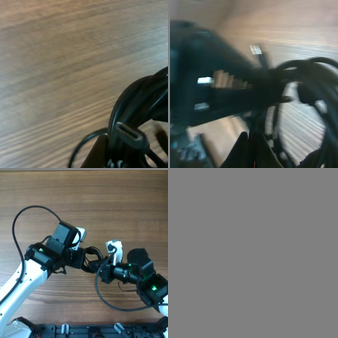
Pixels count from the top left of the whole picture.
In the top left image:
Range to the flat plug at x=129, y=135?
0.078 m.
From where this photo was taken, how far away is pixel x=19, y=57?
0.228 m.
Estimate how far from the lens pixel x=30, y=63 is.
0.230 m.
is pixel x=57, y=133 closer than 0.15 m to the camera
No.
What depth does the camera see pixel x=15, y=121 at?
0.232 m.
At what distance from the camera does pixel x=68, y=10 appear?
0.233 m.
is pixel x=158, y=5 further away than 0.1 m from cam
Yes.
